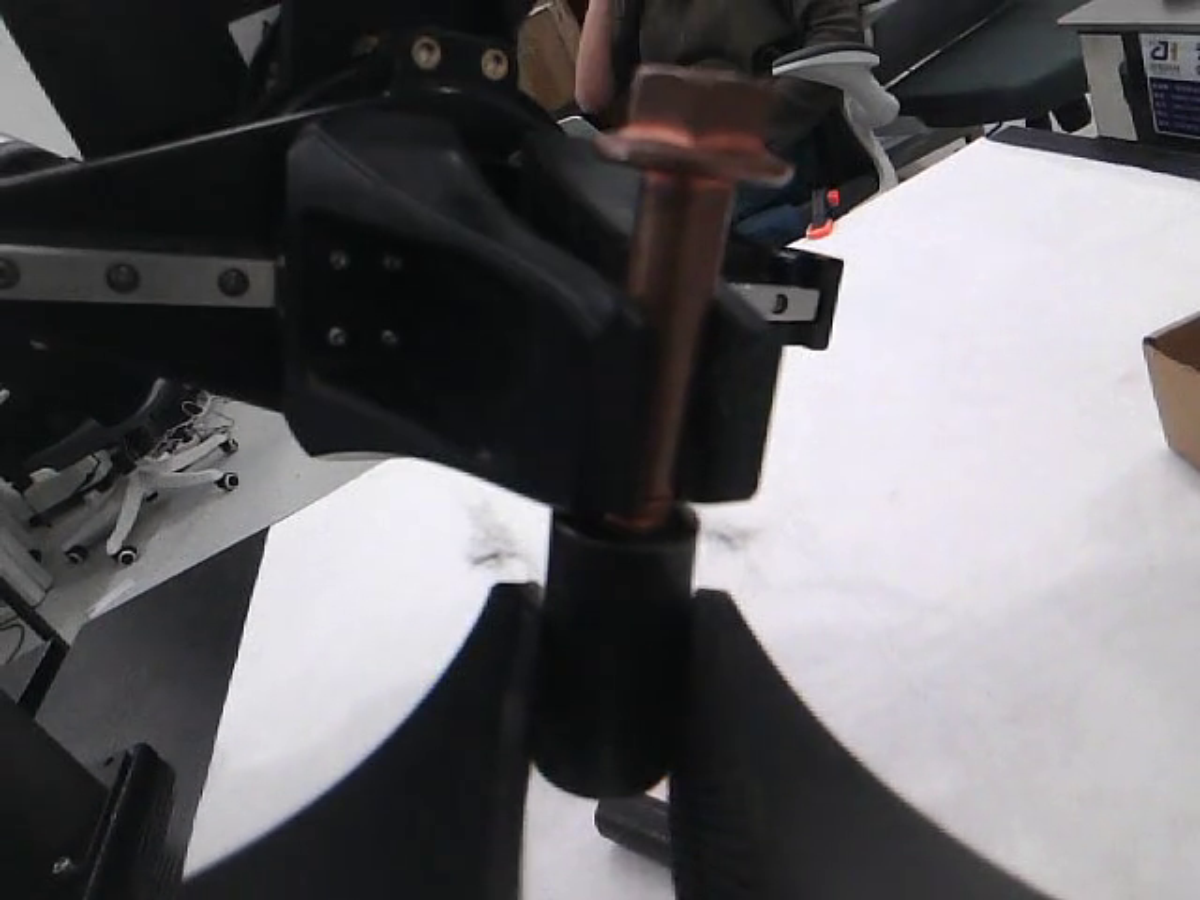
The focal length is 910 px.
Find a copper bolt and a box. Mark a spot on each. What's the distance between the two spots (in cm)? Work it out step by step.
Copper bolt: at (694, 132), depth ≈ 8.5 cm
Box: at (1172, 347), depth ≈ 32.8 cm
Difference across the image ≈ 19.1 cm
Depth difference = 32.8 - 8.5 = 24.3 cm
Total distance = √(difference across the image² + depth difference²) = √(19.1² + 24.3²) = 30.9 cm
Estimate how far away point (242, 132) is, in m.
0.141
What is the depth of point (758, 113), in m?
0.086
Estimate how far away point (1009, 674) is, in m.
0.295
